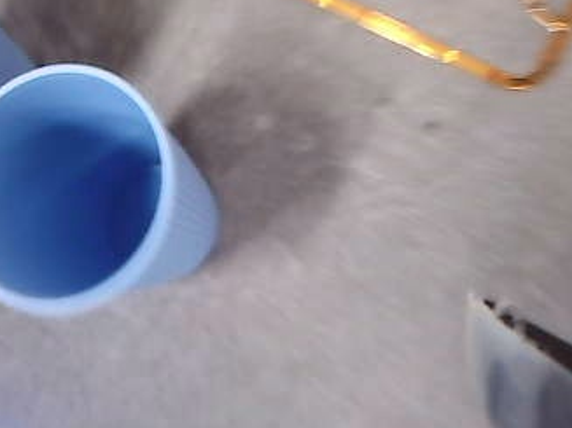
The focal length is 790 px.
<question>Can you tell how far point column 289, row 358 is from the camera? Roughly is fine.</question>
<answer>Its depth is about 13 in.</answer>
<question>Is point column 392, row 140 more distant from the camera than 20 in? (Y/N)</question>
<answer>N.</answer>
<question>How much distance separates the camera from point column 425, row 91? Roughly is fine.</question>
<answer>Maybe 14 in.</answer>
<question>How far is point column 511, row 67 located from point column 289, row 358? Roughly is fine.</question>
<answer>That's roughly 6 in.</answer>
